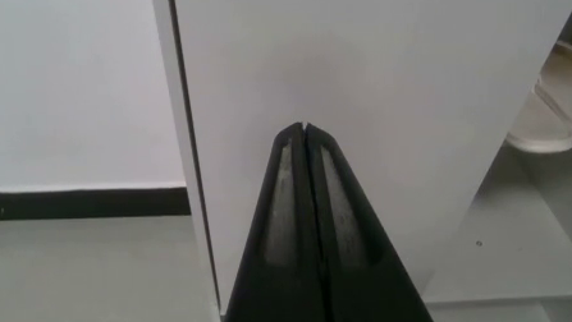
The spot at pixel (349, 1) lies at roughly 21.8 centimeters from the camera.
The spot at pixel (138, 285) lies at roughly 60.3 centimeters from the camera.
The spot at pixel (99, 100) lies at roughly 53.7 centimeters from the camera.
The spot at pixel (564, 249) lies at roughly 53.0 centimeters from the camera.
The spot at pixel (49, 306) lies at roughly 57.7 centimeters from the camera.
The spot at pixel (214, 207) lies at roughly 31.1 centimeters from the camera.
